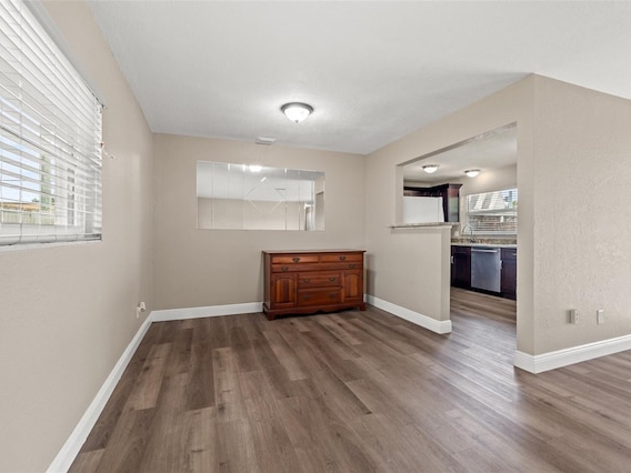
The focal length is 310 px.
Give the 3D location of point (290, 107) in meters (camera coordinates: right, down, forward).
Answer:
(-0.24, -1.26, 3.04)

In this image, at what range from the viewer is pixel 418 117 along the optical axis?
3385 millimetres

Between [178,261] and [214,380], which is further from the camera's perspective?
[178,261]

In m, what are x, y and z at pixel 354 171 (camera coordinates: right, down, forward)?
(0.64, -1.04, 4.96)

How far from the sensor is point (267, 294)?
4196mm

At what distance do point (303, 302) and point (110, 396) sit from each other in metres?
2.37

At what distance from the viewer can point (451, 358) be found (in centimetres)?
271

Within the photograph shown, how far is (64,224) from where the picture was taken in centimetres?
158

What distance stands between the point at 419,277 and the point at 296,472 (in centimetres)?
277

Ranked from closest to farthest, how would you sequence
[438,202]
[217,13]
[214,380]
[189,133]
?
[217,13] → [214,380] → [189,133] → [438,202]

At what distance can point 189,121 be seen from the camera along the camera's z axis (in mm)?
3562

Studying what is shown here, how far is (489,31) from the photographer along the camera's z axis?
1.93 meters

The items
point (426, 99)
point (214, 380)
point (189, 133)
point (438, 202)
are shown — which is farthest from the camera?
point (438, 202)

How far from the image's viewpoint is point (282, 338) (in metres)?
3.28

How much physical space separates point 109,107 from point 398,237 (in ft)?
11.0

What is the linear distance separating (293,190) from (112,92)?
2.66 m

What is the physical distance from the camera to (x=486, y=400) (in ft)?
6.59

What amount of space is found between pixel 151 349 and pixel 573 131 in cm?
421

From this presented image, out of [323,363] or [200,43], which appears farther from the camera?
[323,363]

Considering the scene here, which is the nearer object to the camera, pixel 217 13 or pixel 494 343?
pixel 217 13

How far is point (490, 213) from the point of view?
623 cm

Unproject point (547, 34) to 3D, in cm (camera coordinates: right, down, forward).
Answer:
(148, -129, 194)

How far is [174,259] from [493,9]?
155 inches
